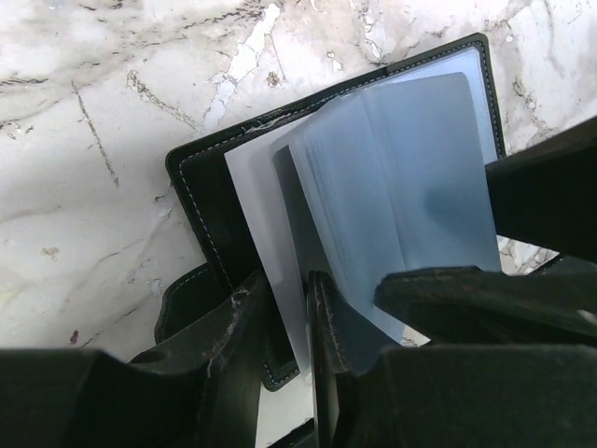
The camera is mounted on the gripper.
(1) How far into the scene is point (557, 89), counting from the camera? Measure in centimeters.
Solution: About 25.8 cm.
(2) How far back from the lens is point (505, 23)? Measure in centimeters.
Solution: 22.0 cm.
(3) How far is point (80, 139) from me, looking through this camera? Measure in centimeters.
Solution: Around 12.1 cm.
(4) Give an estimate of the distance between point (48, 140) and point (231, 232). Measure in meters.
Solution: My estimate is 0.062 m.
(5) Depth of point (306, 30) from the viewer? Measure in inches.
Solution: That's 6.1 in.
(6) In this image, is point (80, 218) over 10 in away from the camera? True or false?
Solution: false
